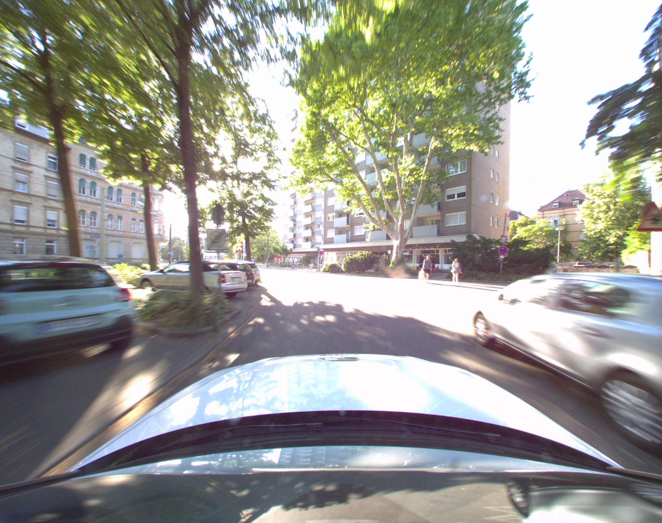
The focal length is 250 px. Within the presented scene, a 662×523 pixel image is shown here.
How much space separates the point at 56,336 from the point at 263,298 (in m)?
6.83

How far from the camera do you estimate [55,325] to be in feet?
10.1

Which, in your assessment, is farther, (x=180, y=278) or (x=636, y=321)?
(x=180, y=278)

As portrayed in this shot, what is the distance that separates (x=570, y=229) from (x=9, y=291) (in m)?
82.6

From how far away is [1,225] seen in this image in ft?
87.1

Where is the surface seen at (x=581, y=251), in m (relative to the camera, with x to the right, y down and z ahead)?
(50.30, -1.71, 50.69)

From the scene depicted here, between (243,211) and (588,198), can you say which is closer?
(243,211)

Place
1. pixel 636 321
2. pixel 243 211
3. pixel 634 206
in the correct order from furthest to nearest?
pixel 634 206 > pixel 243 211 > pixel 636 321

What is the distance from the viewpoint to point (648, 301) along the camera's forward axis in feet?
7.16

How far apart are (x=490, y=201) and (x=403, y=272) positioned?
49.6 ft

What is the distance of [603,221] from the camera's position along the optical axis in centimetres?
4631

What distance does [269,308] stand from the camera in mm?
7961

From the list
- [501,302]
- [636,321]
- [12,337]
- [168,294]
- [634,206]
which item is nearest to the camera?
[636,321]

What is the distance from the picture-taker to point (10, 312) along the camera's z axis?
2.91m

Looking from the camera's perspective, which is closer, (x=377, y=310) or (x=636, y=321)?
(x=636, y=321)

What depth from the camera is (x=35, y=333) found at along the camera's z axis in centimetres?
293

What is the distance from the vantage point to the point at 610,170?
513 cm

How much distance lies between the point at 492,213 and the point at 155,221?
5297 centimetres

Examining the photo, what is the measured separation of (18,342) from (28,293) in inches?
21.9

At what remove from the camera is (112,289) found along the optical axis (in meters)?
3.69

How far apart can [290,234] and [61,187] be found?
5467cm

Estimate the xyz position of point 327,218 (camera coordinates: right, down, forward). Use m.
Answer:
(-1.50, -7.34, 43.92)

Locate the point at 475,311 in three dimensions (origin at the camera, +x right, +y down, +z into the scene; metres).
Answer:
(2.82, 1.02, 4.99)
